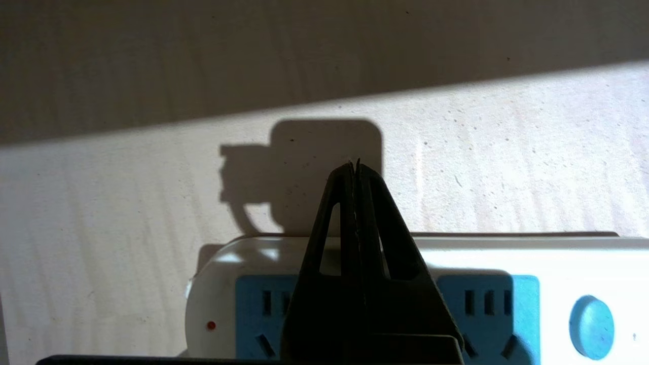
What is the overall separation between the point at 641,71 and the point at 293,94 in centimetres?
14.0

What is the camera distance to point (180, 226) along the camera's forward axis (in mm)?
140

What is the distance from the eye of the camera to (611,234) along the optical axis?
13.1 centimetres

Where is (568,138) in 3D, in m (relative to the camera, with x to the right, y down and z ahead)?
(0.098, -0.019, 0.130)

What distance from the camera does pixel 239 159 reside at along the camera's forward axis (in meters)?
0.14

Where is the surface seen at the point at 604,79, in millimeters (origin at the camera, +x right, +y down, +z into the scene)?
(113, -43, 131)

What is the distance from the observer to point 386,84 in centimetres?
13.6

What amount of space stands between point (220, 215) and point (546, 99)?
141mm

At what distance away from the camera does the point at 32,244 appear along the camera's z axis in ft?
0.47

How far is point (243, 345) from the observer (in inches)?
4.94

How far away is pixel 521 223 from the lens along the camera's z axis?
0.13m

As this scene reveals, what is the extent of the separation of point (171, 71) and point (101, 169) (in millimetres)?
52

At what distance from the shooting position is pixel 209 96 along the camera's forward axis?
5.49 inches

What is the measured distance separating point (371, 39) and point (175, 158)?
9.6 cm

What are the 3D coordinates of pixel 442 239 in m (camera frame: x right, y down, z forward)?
(0.049, 0.022, 0.135)

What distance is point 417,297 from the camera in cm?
7.5

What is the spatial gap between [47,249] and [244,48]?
12.1 centimetres

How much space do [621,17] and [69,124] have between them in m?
0.23
